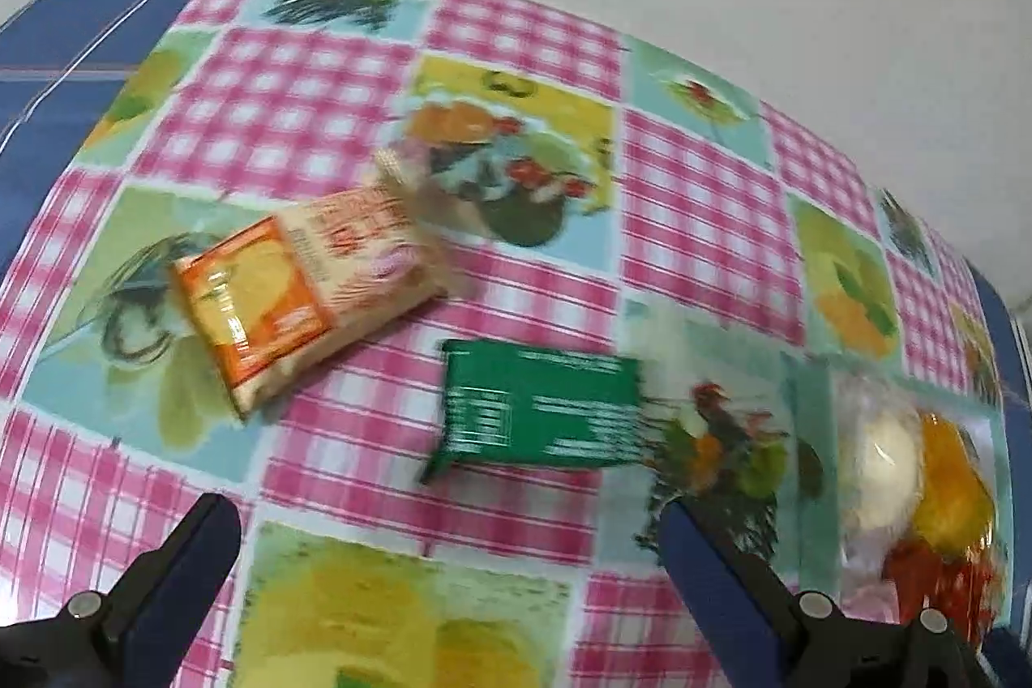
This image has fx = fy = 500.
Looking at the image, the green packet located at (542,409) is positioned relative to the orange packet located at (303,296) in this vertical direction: down.
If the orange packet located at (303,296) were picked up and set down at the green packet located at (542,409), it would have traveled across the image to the right.
